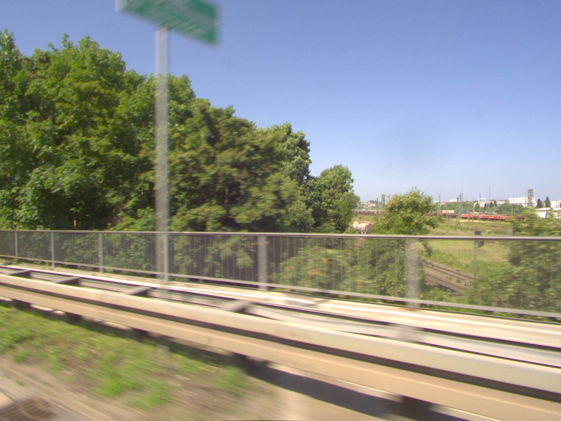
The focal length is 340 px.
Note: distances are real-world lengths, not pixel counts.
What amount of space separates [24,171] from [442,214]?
31.1 meters

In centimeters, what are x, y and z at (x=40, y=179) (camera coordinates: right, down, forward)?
(-793, -99, 1095)

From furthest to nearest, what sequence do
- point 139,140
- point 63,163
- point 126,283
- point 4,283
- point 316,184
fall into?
point 316,184
point 139,140
point 63,163
point 126,283
point 4,283

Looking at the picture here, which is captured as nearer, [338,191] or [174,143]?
[174,143]

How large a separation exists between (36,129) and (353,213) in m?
51.9

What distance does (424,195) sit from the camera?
34.1 metres

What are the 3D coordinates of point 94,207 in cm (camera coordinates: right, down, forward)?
(-722, -13, 1293)

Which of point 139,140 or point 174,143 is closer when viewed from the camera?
point 174,143

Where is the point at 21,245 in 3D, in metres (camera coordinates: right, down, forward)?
(-8.20, 1.05, 10.44)

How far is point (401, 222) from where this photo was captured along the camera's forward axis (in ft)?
101

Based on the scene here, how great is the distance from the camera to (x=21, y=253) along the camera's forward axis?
416 inches

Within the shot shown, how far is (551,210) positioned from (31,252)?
21.0 meters

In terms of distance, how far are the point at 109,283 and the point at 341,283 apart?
653cm

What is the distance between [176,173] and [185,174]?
0.36 m

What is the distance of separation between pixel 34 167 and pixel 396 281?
85.7 ft

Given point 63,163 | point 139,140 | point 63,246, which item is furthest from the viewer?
point 139,140

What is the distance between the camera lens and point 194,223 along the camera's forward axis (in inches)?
405

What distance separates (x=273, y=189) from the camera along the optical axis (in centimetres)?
1052

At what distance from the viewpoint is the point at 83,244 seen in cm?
857

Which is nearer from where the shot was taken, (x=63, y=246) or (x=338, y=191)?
(x=63, y=246)

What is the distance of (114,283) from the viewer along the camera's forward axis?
7.04 metres

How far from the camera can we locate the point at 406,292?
94.7 ft

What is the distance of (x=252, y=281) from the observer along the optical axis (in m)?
11.8
